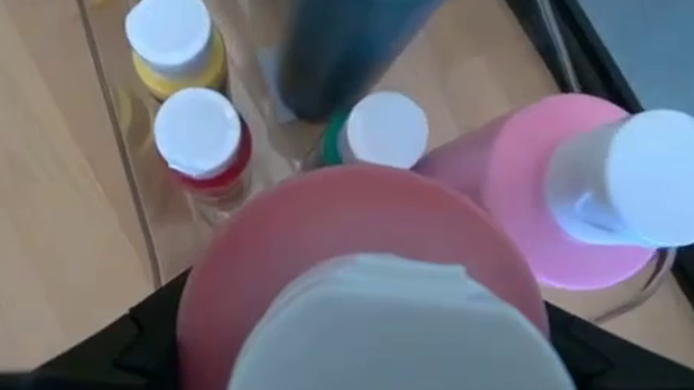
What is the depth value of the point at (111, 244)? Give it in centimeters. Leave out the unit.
24.0
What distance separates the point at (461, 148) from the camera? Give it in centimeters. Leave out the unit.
15.3
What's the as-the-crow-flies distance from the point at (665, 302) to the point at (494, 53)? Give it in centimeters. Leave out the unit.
16.2
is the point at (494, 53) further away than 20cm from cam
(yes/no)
yes
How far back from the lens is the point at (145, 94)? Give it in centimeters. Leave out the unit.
24.9
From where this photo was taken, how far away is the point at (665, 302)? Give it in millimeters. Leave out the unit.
290
